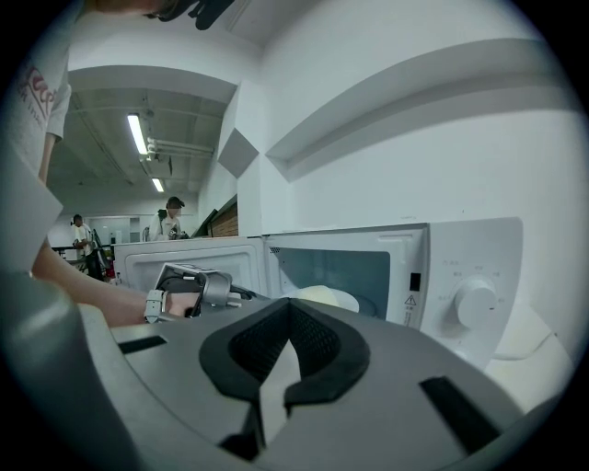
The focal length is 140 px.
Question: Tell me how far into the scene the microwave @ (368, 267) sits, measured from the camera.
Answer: The camera sees the microwave @ (368, 267) at a depth of 415mm.

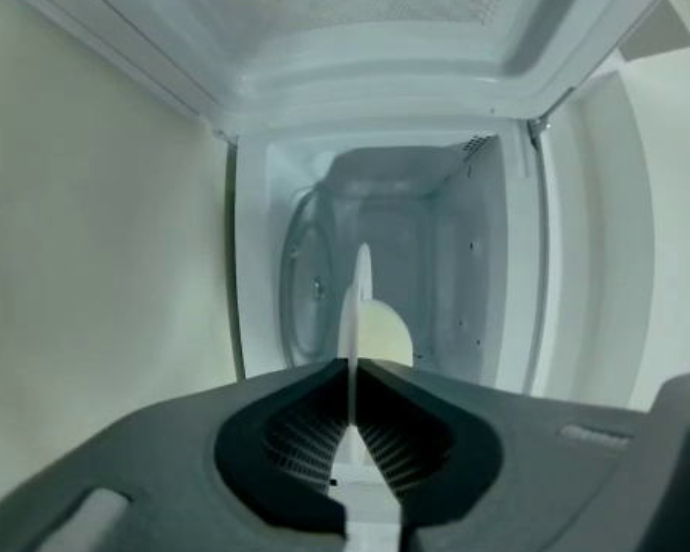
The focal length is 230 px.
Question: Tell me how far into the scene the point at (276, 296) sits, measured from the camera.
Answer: The camera sees the point at (276, 296) at a depth of 183mm.

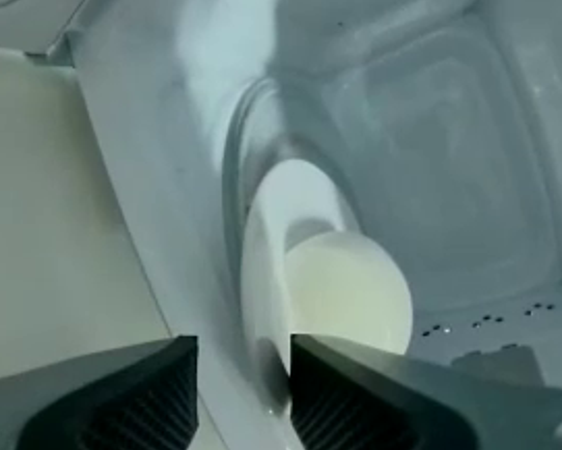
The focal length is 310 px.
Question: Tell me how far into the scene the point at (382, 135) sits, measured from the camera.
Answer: The camera sees the point at (382, 135) at a depth of 310mm.

